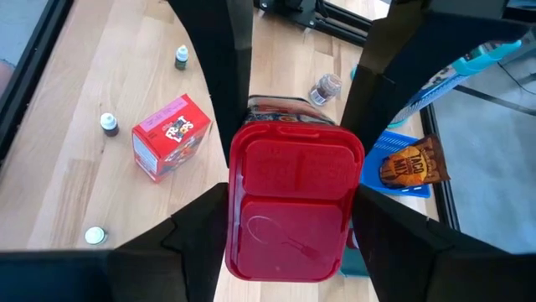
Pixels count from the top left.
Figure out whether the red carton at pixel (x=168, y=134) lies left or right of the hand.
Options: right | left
left
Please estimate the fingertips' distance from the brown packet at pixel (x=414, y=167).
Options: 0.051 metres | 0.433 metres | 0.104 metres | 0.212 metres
0.433 metres
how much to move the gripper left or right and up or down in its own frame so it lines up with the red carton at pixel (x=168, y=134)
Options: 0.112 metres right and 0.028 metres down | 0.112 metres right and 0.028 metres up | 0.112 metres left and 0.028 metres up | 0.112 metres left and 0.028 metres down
0.112 metres left and 0.028 metres down
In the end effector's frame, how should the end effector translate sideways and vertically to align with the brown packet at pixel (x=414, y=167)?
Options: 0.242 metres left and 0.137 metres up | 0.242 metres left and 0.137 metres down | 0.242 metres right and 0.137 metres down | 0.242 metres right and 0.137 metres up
0.242 metres right and 0.137 metres down
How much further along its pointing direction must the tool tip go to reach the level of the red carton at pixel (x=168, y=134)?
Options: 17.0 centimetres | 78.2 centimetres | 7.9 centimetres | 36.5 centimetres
17.0 centimetres
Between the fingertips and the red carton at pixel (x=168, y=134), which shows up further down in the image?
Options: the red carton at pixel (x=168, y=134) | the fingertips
the fingertips
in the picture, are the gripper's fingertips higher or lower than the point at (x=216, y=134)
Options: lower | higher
lower
